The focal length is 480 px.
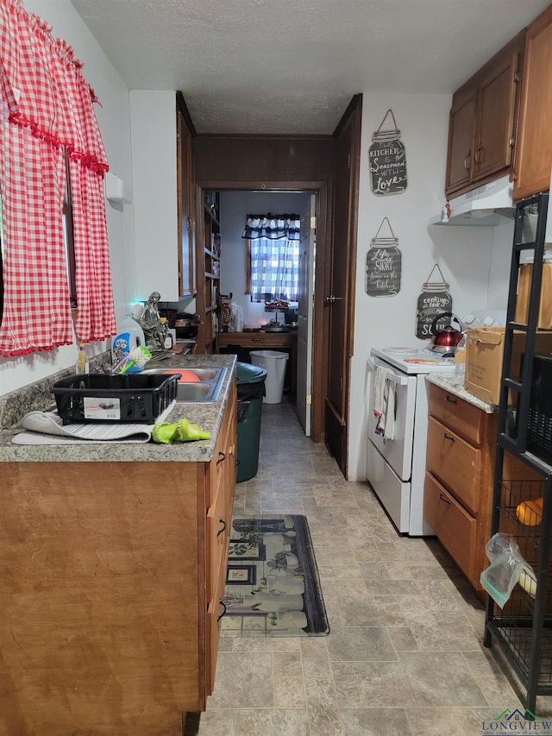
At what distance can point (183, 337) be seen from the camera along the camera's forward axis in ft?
11.4

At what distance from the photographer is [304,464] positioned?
3543 millimetres

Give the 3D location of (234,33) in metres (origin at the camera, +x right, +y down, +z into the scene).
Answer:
(-0.18, -1.47, 2.12)

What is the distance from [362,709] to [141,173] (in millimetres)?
2717

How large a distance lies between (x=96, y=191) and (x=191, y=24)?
86cm

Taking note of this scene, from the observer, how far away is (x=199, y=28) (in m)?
2.08

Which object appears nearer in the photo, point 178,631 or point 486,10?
point 178,631

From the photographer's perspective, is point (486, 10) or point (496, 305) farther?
point (496, 305)

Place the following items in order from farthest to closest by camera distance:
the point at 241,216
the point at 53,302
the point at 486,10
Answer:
the point at 241,216
the point at 486,10
the point at 53,302

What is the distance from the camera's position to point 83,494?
47.7 inches

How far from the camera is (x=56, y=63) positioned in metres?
1.55

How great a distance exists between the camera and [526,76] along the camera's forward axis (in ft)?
6.79

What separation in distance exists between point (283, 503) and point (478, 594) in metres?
1.20

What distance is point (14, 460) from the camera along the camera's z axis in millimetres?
1173

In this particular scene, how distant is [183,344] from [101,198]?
4.32 feet

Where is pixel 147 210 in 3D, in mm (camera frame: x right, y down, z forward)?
(-741, -914, 2795)

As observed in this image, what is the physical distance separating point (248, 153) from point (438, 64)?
1615 mm

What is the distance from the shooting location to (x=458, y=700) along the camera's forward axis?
4.97ft

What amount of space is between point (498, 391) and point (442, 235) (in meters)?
1.49

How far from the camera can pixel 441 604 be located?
198cm

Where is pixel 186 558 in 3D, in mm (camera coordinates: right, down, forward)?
(-229, 489, 1239)

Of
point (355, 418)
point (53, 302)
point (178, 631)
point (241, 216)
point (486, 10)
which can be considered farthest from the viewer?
point (241, 216)
